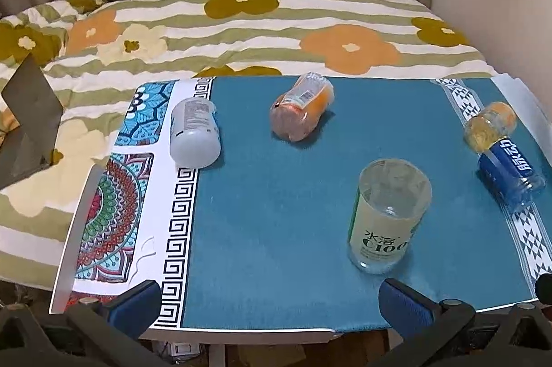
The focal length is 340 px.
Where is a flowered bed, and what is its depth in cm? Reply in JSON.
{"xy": [232, 19], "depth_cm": 99.1}
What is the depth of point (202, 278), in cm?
33.4
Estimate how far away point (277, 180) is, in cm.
40.3
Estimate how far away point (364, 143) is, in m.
0.435
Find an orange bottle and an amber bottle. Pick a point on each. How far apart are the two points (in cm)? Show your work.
Orange bottle: at (302, 107), depth: about 39.1 cm
Amber bottle: at (490, 125), depth: about 39.3 cm
Offset in the image plane: about 26.8 cm
Depth offset = 39.3 - 39.1 = 0.2 cm
Distance = sqrt(offset in the image plane^2 + depth offset^2) = sqrt(26.8^2 + 0.2^2) = 26.8 cm
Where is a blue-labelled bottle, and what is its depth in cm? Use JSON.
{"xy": [510, 172], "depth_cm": 34.3}
